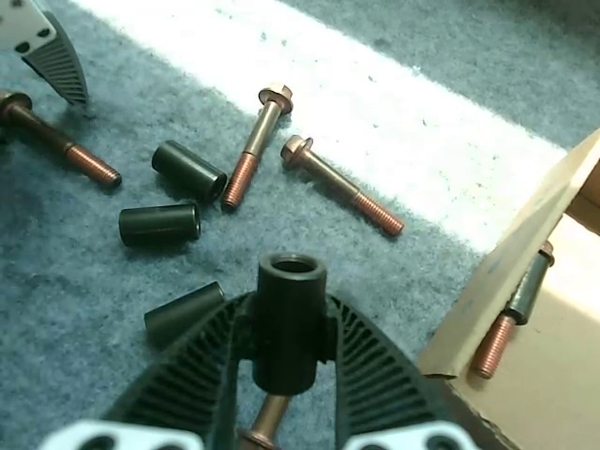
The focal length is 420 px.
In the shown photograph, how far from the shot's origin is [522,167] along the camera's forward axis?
9.73 inches

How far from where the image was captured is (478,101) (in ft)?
0.86

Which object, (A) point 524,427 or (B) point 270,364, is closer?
(B) point 270,364

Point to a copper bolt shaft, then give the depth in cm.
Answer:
(268,418), 17.4 cm

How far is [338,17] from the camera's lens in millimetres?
276

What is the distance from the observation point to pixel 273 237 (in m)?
0.21

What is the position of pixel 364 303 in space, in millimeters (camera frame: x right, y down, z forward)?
(26, 38, 206)

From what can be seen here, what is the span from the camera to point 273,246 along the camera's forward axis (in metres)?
0.21

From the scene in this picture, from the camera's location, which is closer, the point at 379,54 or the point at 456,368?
the point at 456,368

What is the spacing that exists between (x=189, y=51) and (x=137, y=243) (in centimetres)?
12.5

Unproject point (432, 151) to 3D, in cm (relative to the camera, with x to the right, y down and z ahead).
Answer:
(7.0, -4.3, 24.5)

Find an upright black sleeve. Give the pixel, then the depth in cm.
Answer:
[292, 280], 11.2 cm

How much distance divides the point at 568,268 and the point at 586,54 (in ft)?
0.54

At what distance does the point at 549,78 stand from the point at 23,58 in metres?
0.30

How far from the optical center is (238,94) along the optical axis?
244 mm

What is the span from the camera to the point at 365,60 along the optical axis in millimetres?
265

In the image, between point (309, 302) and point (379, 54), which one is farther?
point (379, 54)

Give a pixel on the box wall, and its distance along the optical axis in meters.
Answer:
[506, 280], 0.163 meters

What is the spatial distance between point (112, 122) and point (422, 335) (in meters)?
0.20

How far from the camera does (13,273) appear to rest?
193mm
